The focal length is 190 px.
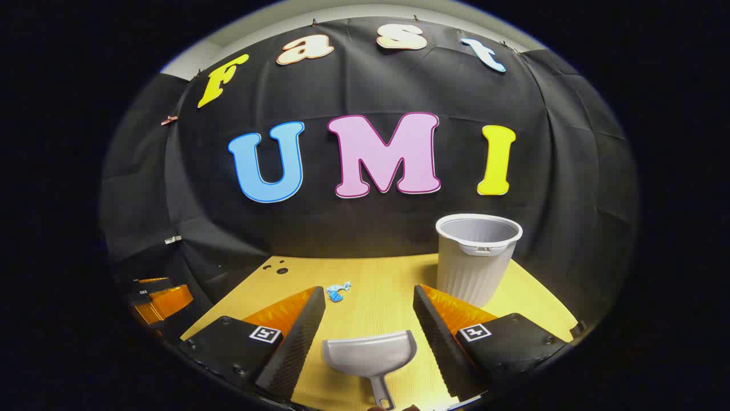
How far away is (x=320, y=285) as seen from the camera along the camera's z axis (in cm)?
55.9

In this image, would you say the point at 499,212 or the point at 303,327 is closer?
the point at 303,327

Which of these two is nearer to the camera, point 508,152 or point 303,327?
point 303,327

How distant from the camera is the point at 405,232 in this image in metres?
0.686

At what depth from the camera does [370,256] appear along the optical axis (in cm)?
72.7

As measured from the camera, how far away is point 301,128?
0.541 meters

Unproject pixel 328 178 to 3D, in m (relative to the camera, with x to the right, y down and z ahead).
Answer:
(-0.130, -0.121, 0.609)

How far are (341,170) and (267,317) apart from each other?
0.565 metres

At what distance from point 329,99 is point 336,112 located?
0.063 metres

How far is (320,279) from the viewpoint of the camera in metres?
0.591

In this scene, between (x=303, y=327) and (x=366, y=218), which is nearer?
(x=303, y=327)

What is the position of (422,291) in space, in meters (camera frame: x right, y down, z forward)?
(0.045, 0.073, 0.127)

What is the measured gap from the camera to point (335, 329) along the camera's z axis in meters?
0.361

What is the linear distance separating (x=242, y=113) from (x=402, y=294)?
3.118 feet

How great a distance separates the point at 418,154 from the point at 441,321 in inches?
23.54

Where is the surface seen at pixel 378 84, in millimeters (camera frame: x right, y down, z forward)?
(43, -494, 490)

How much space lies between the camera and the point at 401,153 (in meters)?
0.584

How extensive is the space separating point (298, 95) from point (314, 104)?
0.081 m

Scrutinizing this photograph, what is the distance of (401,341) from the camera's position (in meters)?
0.308

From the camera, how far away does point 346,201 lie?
25.11 inches

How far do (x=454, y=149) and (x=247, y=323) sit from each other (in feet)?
2.352
